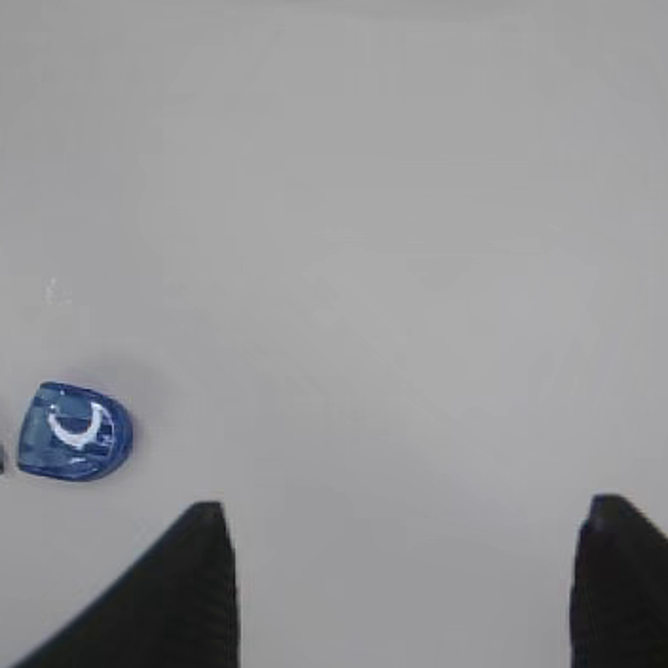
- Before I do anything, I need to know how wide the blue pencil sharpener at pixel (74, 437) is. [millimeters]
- 41 millimeters
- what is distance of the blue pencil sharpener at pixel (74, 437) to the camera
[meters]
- 0.359 meters.
